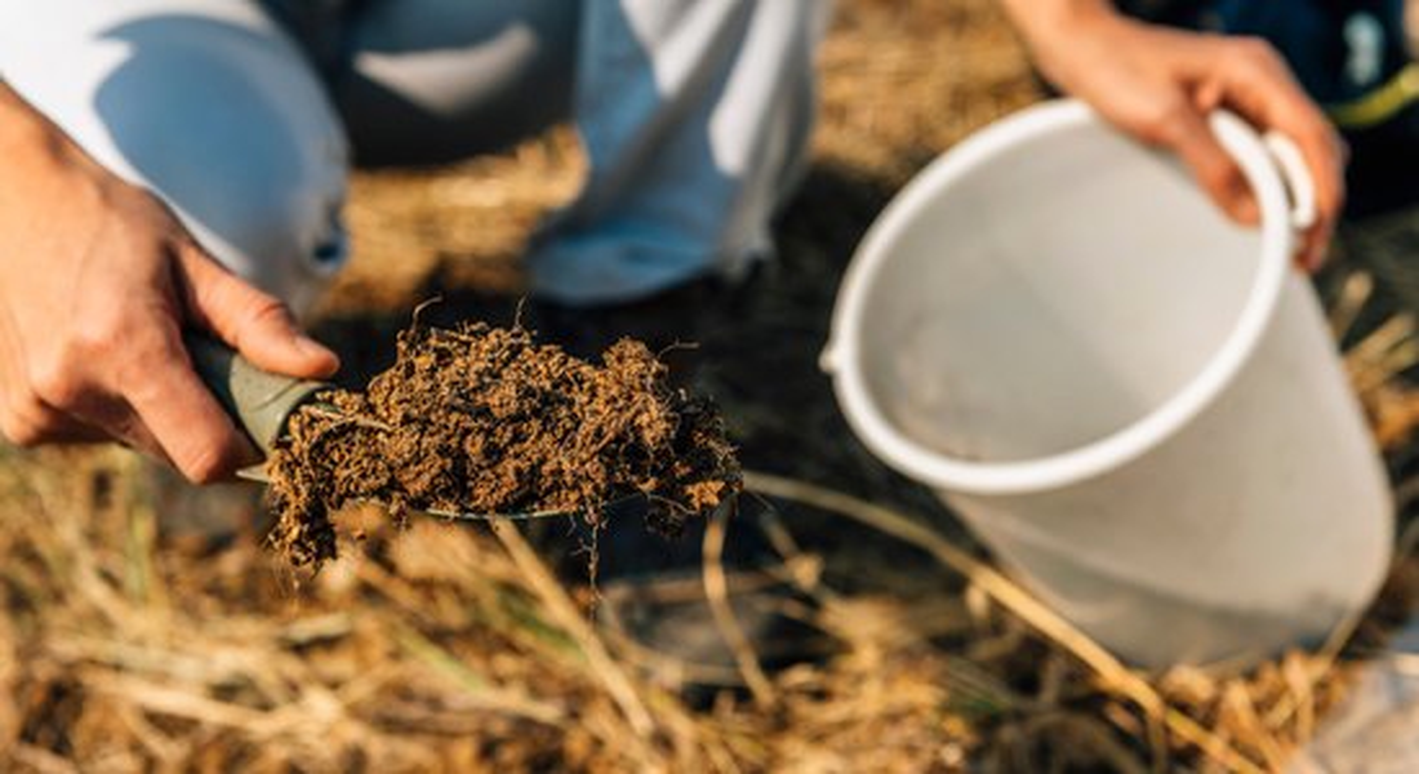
Not the pixel distance, the real one: how far is the clump of soil at 501,437 from the bucket rim at 1092,450? Give it in cm. Round it. Return JSON.

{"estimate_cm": 31}

Please estimate how far the surface at 349,579 lies from the surface at 749,148. Give it in cm. Round it. Return JSON.

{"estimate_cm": 34}

The bucket rim is how far from the camera? Give it in cm. Round it. Return JSON.

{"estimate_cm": 104}

Answer this for the image: the clump of soil closer to the camera than the surface at 1381,251? Return JSON.

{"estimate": true}

How far away from the viewer does the surface at 749,148 sit? Give it in cm. Round it. Return JSON.

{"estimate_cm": 122}

